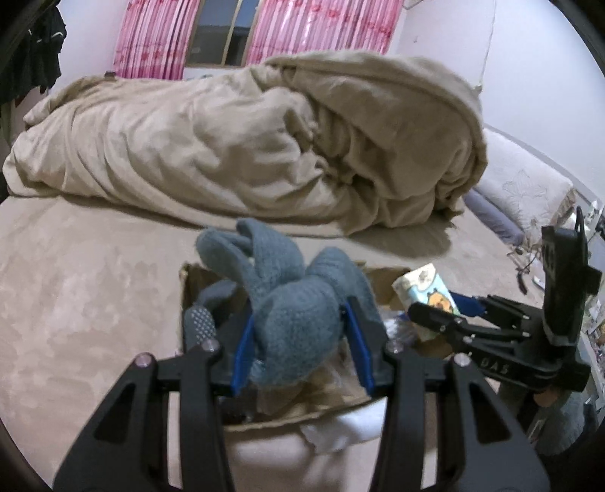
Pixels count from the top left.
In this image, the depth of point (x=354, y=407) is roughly 5.5in.
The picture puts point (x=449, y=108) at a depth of 9.5in.
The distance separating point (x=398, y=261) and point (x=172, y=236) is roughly 14.8in.
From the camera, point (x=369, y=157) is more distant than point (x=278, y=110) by 2.5in.
